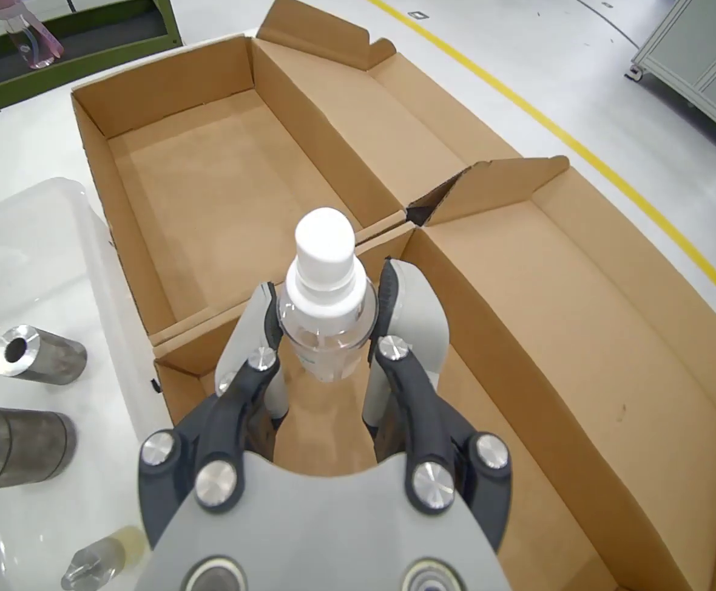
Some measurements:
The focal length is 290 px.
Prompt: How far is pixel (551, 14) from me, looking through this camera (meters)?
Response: That's 1.943m.

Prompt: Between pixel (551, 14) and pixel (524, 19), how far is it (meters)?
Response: Somewhere around 0.342m.

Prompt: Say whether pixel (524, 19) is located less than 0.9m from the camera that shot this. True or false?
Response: False.

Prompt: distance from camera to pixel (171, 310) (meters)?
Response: Roughly 0.247m.

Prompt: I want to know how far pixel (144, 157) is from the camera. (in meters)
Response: I'd estimate 0.309m.

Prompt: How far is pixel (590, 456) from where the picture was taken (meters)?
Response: The depth is 0.186m.

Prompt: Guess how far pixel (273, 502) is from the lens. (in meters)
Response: 0.055m, roughly.

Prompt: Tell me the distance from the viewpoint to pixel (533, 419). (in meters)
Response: Roughly 0.218m from the viewpoint.

